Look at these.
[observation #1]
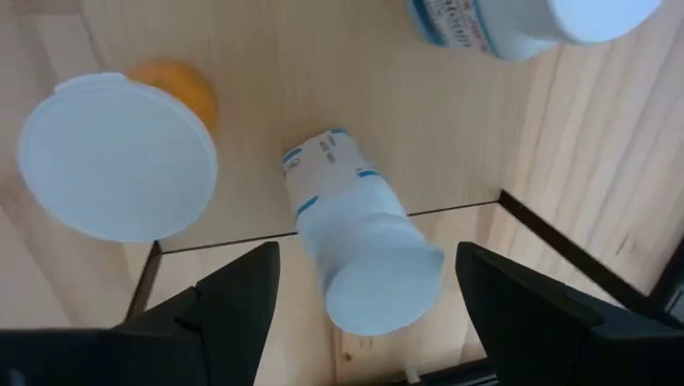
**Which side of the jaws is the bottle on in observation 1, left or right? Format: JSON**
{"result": "right"}

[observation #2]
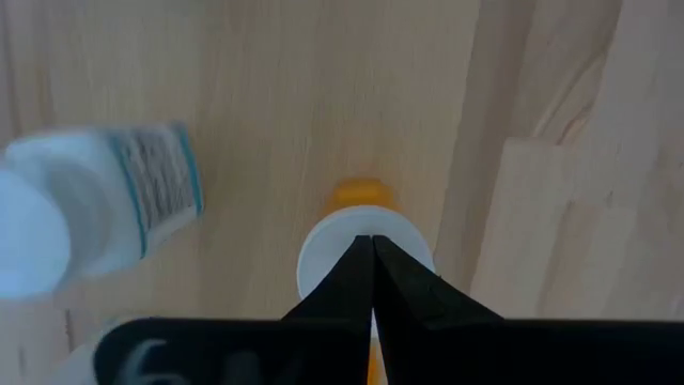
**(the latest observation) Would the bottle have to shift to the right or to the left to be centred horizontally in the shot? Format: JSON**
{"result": "right"}

